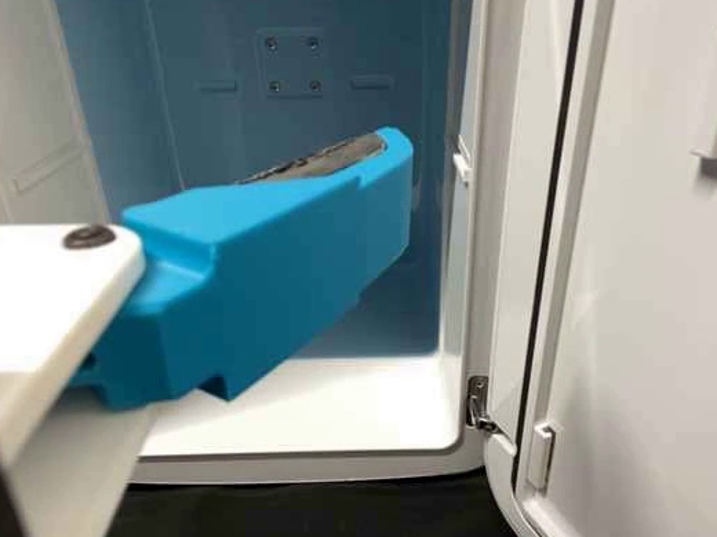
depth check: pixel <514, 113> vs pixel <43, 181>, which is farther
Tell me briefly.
Pixel <43, 181> is more distant.
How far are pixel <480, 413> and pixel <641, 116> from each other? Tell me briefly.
Somewhere around 18.1 cm.
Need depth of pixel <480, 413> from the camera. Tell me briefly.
Estimated at 31.9 cm.
